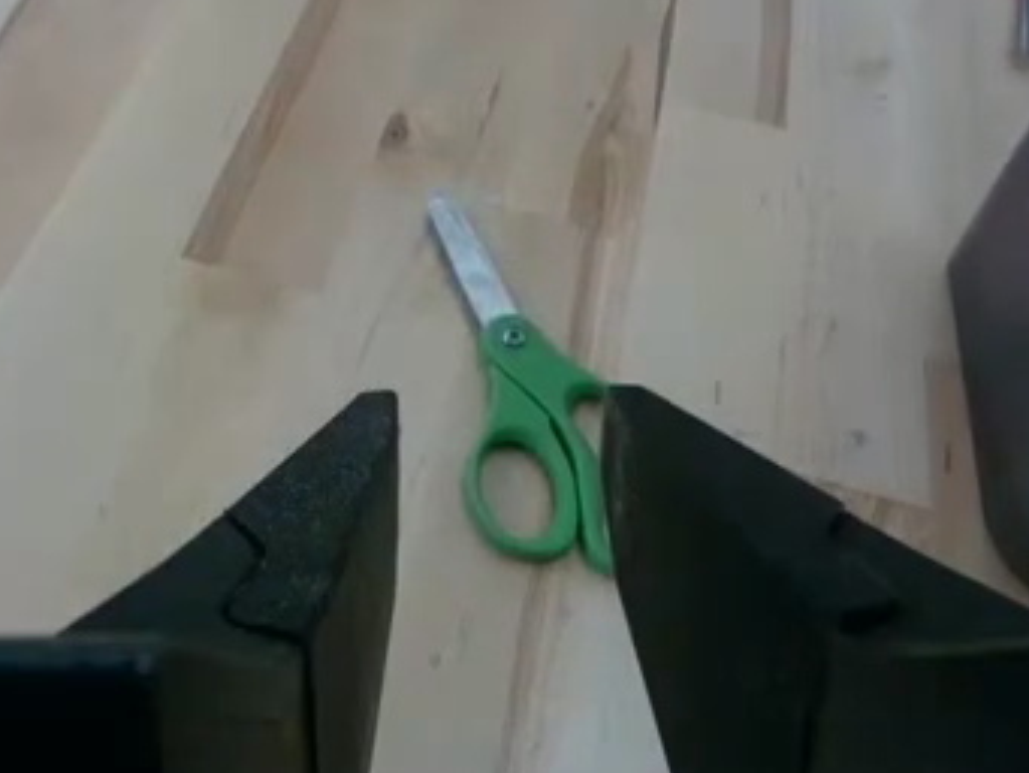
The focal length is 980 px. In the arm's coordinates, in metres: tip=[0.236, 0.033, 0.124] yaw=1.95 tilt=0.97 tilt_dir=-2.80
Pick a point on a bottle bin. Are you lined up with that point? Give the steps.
Bottle bin: pixel (1009, 279)
Spot straight below the gripper: (425, 697)
Gap right in the picture: about 0.158 m
Gap up in the picture: about 0.102 m
Picture right, in the arm's axes = (cos(yaw), sin(yaw)) = (cos(1.95), sin(1.95)) = (-0.370, 0.929)
Picture up, in the arm's axes = (-sin(yaw), cos(yaw)) = (-0.929, -0.370)
Move = gap right * picture right + gap up * picture up = 0.158 * (-0.370, 0.929) + 0.102 * (-0.929, -0.370) = (-0.153, 0.109) m
Target = tip + move = (0.236, 0.033) + (-0.153, 0.109) = (0.083, 0.142) m
Distance to move = sqrt((-0.153)^2 + 0.109^2) = 0.188 m
Lined up (within 0.02 m)? 0.188 >= 0.02, so no
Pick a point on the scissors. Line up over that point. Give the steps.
Scissors: pixel (523, 430)
Spot straight below the gripper: (425, 697)
Gap right in the picture: about 0.027 m
Gap up in the picture: about 0.067 m
Picture right, in the arm's axes = (cos(yaw), sin(yaw)) = (cos(1.95), sin(1.95)) = (-0.370, 0.929)
Picture up, in the arm's axes = (-sin(yaw), cos(yaw)) = (-0.929, -0.370)
Move = gap right * picture right + gap up * picture up = 0.027 * (-0.370, 0.929) + 0.067 * (-0.929, -0.370) = (-0.072, 0.000) m
Target = tip + move = (0.236, 0.033) + (-0.072, 0.000) = (0.164, 0.033) m
Distance to move = sqrt((-0.072)^2 + 0.000^2) = 0.072 m
Already lined up (within 0.02 m)? 0.072 >= 0.02, so no
